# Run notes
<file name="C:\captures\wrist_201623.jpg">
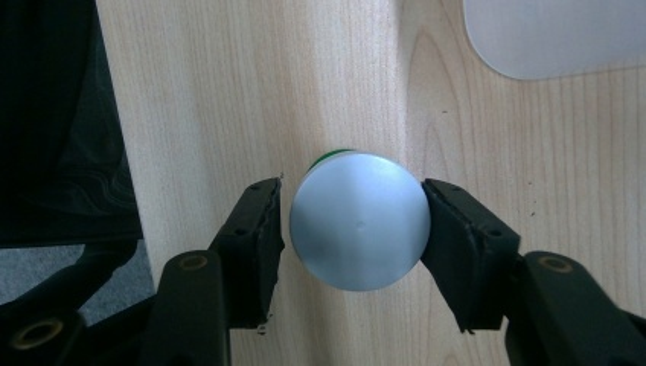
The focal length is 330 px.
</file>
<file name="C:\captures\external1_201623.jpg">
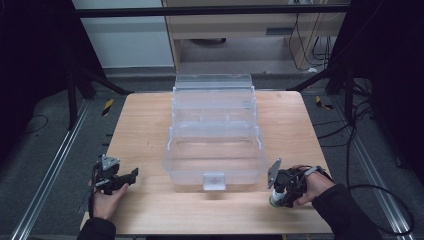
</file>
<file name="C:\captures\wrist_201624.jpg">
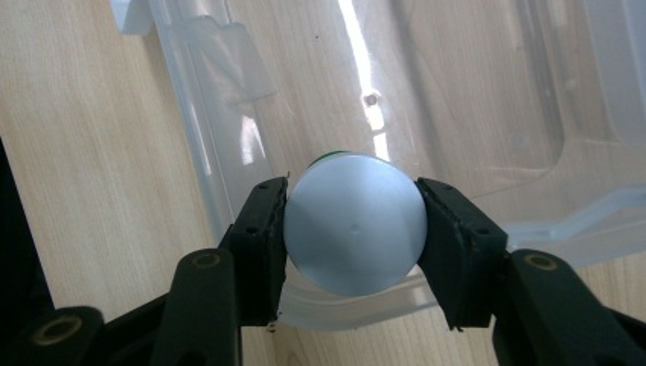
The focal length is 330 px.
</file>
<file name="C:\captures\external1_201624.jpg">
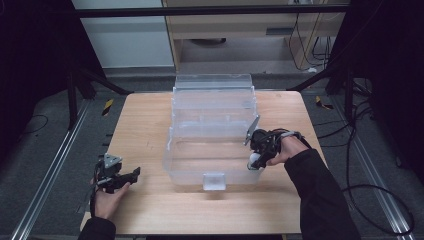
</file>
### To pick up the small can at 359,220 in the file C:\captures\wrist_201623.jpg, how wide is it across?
roughly 3.8 centimeters

